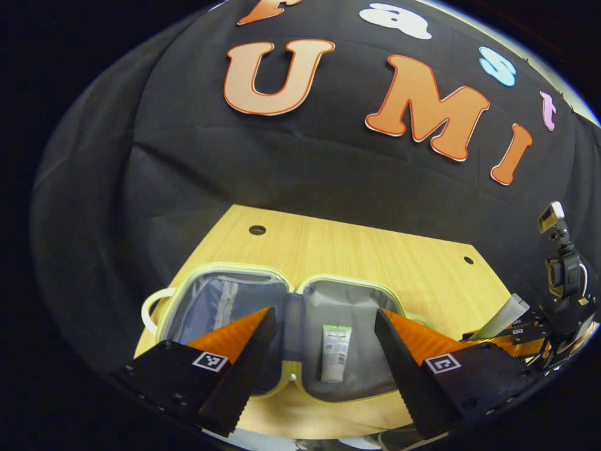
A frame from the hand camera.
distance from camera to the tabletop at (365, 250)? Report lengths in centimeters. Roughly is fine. 65 cm
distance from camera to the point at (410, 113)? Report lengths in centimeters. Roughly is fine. 42 cm
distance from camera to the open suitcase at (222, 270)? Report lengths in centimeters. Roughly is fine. 41 cm
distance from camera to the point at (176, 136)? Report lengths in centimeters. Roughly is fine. 53 cm
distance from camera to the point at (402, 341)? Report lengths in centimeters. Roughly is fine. 9 cm
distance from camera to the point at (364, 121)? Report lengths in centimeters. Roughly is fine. 47 cm
